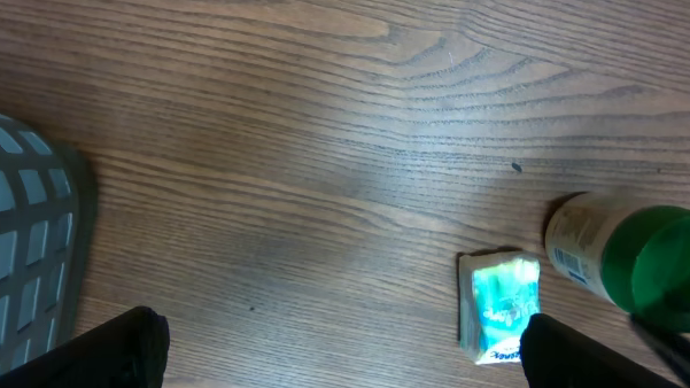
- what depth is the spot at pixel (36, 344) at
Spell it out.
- twenty-one centimetres
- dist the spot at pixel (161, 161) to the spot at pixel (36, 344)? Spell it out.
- thirteen centimetres
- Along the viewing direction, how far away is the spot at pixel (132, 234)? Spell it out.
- twenty-seven centimetres
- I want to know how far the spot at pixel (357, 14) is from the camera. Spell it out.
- twenty-five centimetres
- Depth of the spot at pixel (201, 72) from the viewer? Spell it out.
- twenty-five centimetres
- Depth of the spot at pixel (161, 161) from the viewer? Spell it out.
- twenty-six centimetres
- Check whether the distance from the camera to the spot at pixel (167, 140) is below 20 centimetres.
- no
